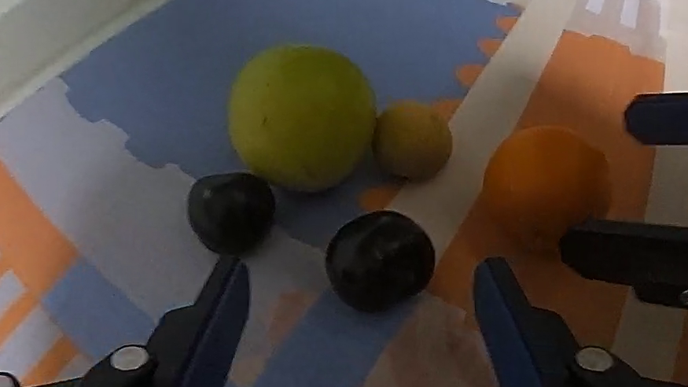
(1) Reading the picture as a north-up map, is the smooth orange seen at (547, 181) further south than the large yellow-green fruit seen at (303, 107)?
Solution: yes
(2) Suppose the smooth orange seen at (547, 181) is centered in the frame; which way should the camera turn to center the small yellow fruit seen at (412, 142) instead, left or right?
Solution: left
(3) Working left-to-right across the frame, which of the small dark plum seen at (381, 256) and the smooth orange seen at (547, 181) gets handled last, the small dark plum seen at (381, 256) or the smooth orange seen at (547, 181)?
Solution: the smooth orange
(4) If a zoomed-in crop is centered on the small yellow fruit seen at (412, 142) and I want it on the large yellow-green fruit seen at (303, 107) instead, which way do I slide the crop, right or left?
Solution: left
